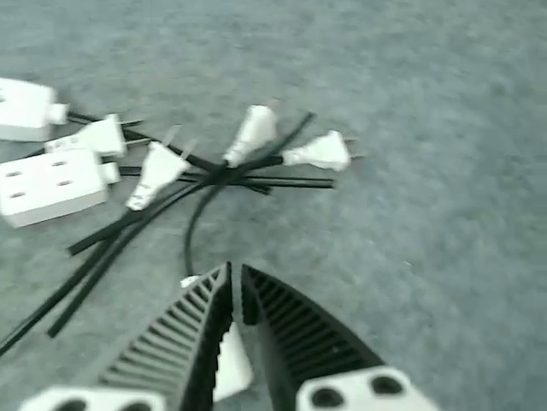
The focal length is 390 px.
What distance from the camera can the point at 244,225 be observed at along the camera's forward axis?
0.216 metres

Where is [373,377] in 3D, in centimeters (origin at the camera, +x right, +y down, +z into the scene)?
(2.1, 3.4, 7.7)

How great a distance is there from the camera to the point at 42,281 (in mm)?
198

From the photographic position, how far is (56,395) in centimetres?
7.3

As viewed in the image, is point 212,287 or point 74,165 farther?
point 74,165

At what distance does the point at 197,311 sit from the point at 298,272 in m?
0.119

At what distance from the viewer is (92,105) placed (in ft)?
0.723

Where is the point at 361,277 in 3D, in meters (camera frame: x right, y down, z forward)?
(0.054, 0.042, 0.218)

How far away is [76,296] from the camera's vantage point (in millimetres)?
194

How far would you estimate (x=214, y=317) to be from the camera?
4.10 inches

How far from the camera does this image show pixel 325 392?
75mm

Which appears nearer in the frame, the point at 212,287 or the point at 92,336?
the point at 212,287

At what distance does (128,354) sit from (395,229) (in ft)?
0.583

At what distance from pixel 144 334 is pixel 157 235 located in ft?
0.396

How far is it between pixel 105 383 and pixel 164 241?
13.3cm

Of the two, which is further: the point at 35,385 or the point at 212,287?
the point at 35,385

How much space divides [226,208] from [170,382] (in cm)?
14.2

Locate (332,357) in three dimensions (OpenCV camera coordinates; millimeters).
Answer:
(15, 34, 87)

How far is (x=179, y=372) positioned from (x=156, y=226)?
0.138 m

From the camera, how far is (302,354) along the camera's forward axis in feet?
0.291

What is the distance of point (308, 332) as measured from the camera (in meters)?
0.095
